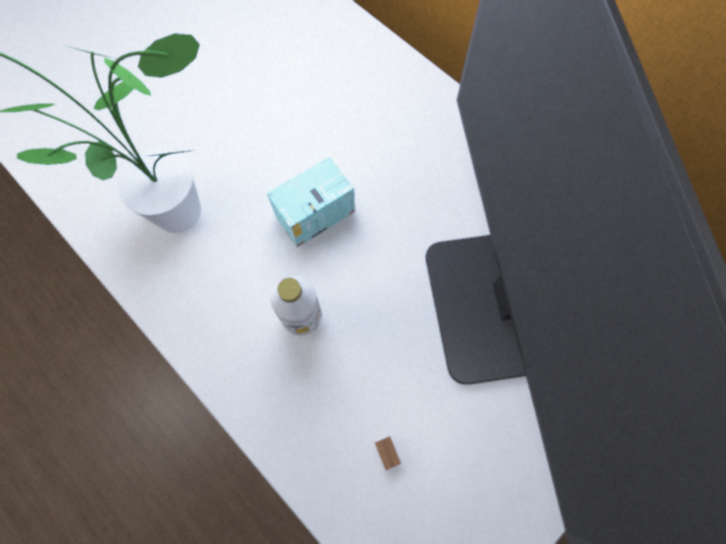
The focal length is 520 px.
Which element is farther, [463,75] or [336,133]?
[336,133]

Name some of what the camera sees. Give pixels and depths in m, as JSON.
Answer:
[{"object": "box", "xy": [313, 201], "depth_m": 0.749}, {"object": "block", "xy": [387, 452], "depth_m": 0.690}, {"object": "monitor", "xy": [590, 274], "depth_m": 0.442}, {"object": "bottle", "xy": [296, 305], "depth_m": 0.663}]

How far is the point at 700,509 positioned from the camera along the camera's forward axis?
33.7 centimetres

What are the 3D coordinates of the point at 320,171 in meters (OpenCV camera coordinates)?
(-0.063, -0.148, 0.766)

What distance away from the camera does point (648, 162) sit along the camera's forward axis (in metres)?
0.341

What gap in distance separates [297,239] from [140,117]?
376 mm

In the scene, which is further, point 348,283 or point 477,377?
point 348,283

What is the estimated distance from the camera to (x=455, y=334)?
0.746 meters

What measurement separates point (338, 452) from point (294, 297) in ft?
0.745

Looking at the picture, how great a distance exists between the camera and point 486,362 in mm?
732

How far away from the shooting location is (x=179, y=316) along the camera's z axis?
30.33 inches

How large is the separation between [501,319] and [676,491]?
398 millimetres

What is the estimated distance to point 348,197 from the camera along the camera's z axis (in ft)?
2.530

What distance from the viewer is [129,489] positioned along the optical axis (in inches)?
50.96

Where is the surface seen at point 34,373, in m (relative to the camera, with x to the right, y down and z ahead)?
(-0.885, 0.273, 1.397)

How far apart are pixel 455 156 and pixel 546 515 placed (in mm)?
547

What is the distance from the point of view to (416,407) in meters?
0.722

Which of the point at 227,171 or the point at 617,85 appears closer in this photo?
the point at 617,85
